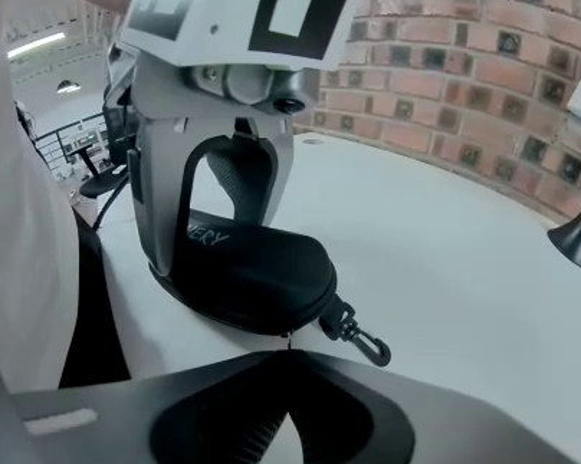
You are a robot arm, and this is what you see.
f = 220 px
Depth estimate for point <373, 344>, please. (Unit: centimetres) 13.5 cm.
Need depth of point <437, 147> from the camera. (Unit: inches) 16.0 in.
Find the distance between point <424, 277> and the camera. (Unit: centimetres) 18.2 cm.
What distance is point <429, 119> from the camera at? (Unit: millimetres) 397 mm.
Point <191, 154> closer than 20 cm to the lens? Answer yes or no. Yes.
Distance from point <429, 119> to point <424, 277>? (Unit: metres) 0.396 m.
